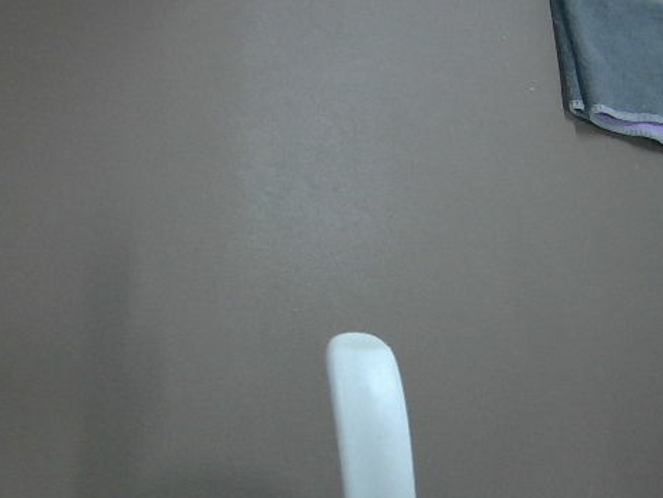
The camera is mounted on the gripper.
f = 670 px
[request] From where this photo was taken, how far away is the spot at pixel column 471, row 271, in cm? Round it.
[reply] About 35 centimeters
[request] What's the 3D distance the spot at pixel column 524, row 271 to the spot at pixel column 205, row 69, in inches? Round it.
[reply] About 8 inches
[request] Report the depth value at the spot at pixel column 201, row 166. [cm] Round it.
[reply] About 32 centimeters
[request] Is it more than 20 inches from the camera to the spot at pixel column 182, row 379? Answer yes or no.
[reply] No
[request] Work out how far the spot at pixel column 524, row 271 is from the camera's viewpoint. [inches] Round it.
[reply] About 14 inches
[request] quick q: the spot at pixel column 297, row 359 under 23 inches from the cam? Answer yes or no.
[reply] Yes
